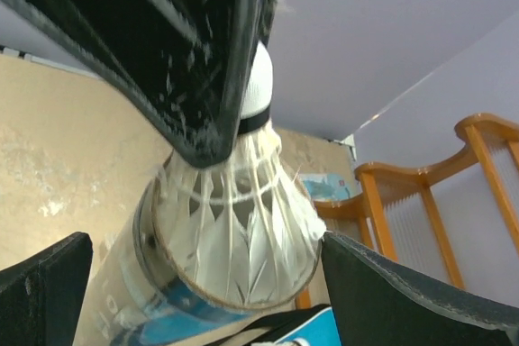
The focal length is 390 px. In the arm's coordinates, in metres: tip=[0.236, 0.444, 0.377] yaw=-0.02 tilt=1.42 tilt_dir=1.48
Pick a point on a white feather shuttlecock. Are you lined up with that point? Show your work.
White feather shuttlecock: pixel (238, 223)
Going straight down, the gripper lands at: (205, 238)
Error right in the picture ≈ -0.003 m
Error up in the picture ≈ -0.008 m (as if seen from straight overhead; perspective puts the point's pixel above the landing spot)
Picture right, in the arm's axes = (cos(yaw), sin(yaw)) = (cos(-0.02), sin(-0.02)) = (1.000, -0.020)
Picture up, in the arm's axes = (-sin(yaw), cos(yaw)) = (0.020, 1.000)
Move = error right × picture right + error up × picture up = -0.003 × (1.000, -0.020) + (-0.008) × (0.020, 1.000) = (-0.003, -0.008) m
Goal = tip + move = (0.236, 0.444) + (-0.003, -0.008) = (0.233, 0.436) m
Length of the move = √((-0.003)² + (-0.008)²) = 0.009 m
Lined up (within 0.02 m)? 0.009 < 0.02, so yes
